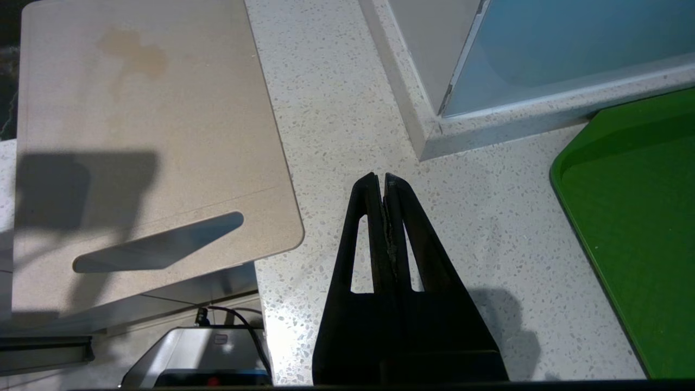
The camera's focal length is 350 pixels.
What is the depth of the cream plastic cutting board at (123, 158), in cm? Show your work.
Actual size ≈ 26.9 cm
Edges: (17, 158), (284, 158)
Apparent size = 284 − 17 = 267 px
Depth = focal length × actual size ÷ apparent size = 350 × 26.9 ÷ 267 = 35.3 cm
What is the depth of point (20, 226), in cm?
32.2
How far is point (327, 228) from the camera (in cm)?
31.9
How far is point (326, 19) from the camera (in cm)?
40.3
